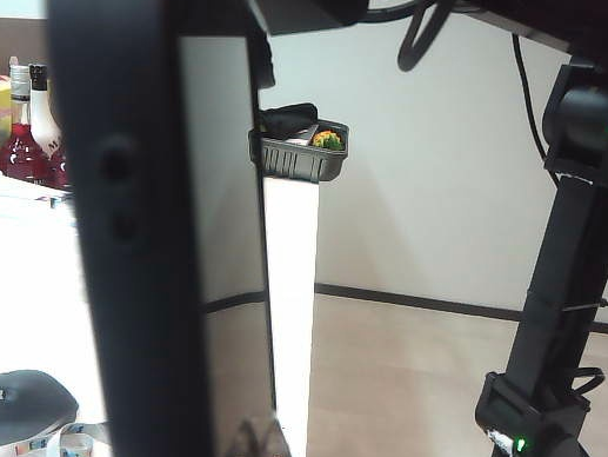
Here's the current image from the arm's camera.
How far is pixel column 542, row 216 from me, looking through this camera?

I'd say 223 cm.

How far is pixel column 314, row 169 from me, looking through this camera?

I'd say 144 cm.

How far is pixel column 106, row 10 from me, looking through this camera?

I'd say 9 cm.

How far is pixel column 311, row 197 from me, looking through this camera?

I'd say 136 cm.

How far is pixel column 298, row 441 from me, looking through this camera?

I'd say 56 cm.

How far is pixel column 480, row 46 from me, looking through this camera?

I'd say 202 cm.

